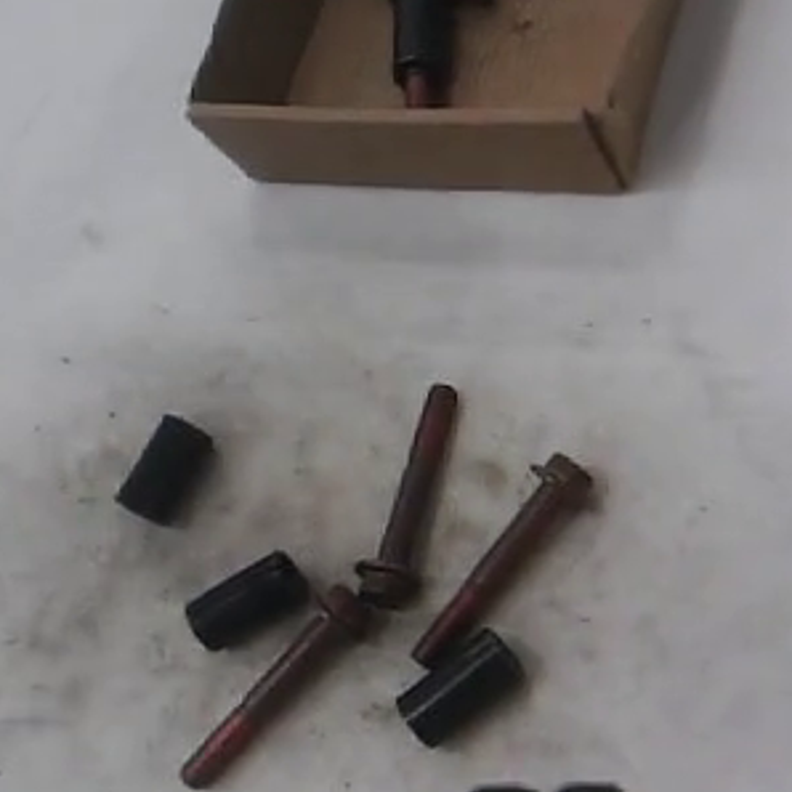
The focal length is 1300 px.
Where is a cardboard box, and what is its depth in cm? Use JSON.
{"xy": [524, 123], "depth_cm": 40.2}
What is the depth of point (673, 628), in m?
0.367
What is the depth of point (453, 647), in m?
0.384
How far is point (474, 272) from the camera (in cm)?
43.9
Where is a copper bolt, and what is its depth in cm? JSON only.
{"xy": [389, 575], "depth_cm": 38.8}
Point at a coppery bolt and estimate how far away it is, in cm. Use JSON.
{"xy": [564, 485], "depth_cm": 38.1}
